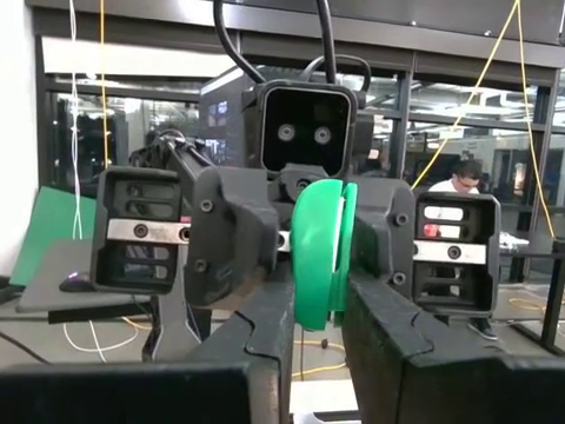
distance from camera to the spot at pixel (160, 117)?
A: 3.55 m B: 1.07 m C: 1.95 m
A
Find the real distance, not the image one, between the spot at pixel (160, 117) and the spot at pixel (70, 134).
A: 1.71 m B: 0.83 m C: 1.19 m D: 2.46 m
B
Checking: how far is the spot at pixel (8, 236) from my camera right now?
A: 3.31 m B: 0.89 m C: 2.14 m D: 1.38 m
A
